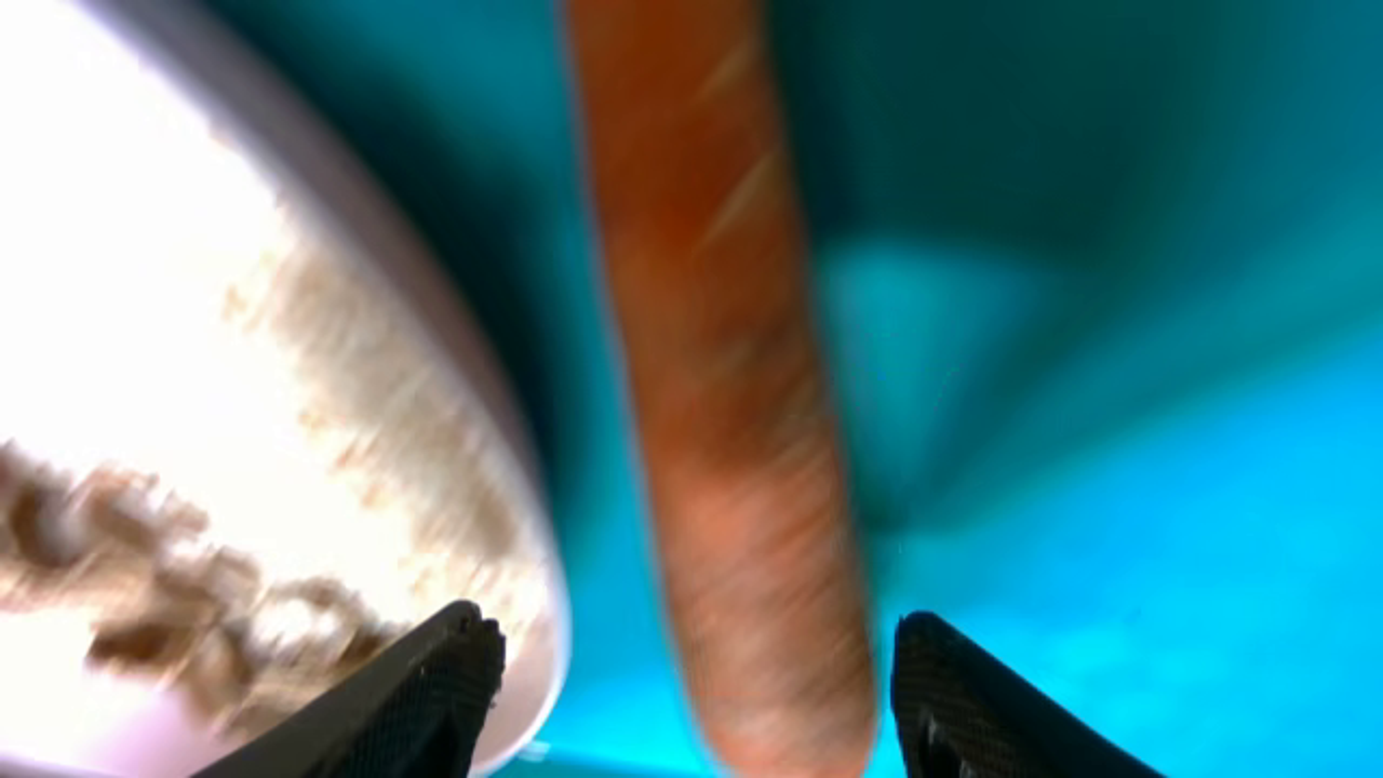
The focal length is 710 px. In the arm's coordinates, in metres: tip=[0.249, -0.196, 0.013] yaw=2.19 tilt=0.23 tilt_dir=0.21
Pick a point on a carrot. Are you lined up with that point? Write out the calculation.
Carrot: pixel (703, 236)
Spot straight below the gripper: (702, 518)
Gap right in the image ≈ -0.001 m
Gap up in the image ≈ 0.054 m
Image right, in the arm's axes = (cos(yaw), sin(yaw)) = (cos(2.19), sin(2.19)) = (-0.580, 0.814)
Image up, in the arm's axes = (-sin(yaw), cos(yaw)) = (-0.814, -0.580)
Move = gap right × image right + gap up × image up = -0.001 × (-0.580, 0.814) + 0.054 × (-0.814, -0.580) = (-0.043, -0.032) m
Target = tip + move = (0.249, -0.196) + (-0.043, -0.032) = (0.206, -0.228) m
Distance to move = √((-0.043)² + (-0.032)²) = 0.054 m
Lined up (within 0.02 m)? 0.054 ≥ 0.02, so no
